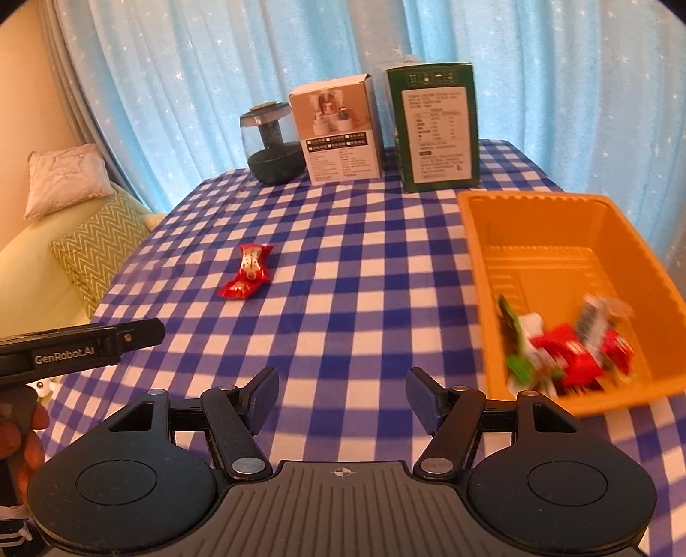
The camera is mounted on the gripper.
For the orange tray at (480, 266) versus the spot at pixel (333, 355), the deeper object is the spot at pixel (333, 355).
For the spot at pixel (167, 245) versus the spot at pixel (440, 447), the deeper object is the spot at pixel (167, 245).
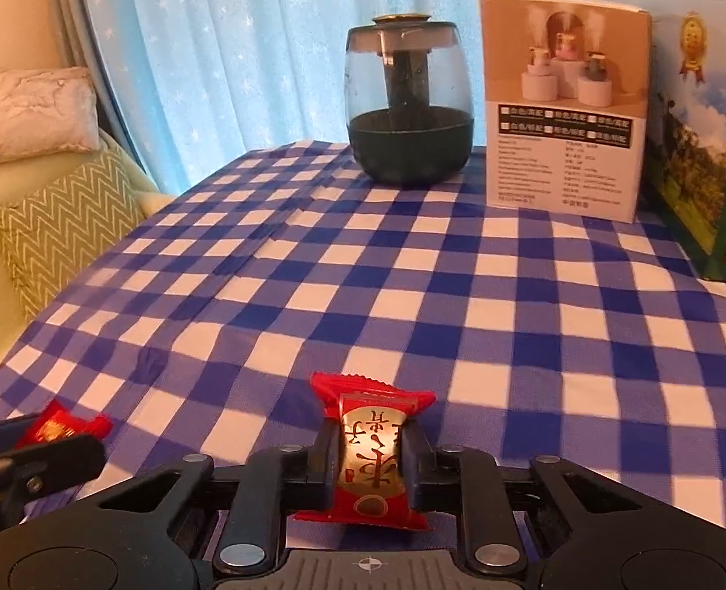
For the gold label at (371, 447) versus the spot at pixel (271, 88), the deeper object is the spot at pixel (271, 88).
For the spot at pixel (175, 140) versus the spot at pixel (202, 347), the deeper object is the spot at pixel (175, 140).
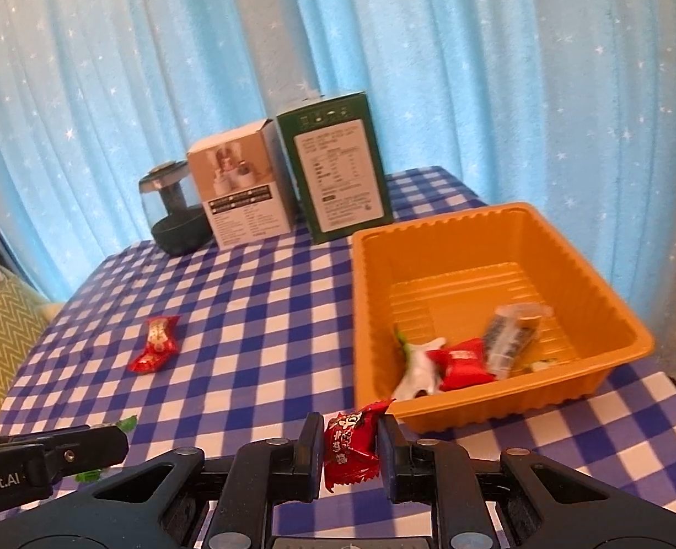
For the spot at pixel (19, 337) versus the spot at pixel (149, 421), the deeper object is the spot at pixel (19, 337).
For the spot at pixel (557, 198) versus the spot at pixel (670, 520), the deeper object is the spot at pixel (557, 198).
